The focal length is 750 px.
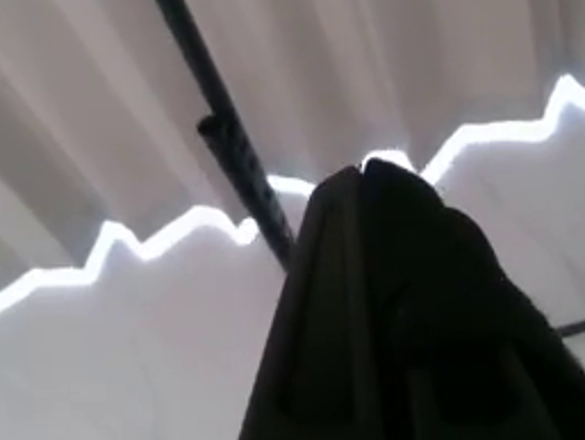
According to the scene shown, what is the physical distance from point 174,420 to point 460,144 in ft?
2.540

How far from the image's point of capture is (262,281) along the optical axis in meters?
1.448

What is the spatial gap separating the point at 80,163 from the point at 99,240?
17.7 centimetres

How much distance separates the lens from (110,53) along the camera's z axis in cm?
137.0

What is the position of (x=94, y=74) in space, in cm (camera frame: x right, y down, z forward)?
(-37.4, -27.7, 140.5)

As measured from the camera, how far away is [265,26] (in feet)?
4.620

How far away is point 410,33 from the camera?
1.456 m

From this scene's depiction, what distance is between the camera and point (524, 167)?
142.5 cm

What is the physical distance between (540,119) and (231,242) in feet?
2.210

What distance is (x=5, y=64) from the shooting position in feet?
4.421

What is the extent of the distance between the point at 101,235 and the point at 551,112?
0.986m

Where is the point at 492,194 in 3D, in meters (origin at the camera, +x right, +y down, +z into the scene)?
(0.385, -0.048, 1.415)

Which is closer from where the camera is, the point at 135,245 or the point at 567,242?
the point at 567,242

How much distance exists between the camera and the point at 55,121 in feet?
4.851

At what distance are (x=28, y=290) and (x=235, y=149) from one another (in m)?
1.086

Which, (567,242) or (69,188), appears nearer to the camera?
(567,242)

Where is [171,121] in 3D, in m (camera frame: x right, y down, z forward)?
(-0.245, -0.201, 1.520)

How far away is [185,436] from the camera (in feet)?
4.323

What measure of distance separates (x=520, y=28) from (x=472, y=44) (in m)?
0.099

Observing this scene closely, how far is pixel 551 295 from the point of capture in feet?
4.163
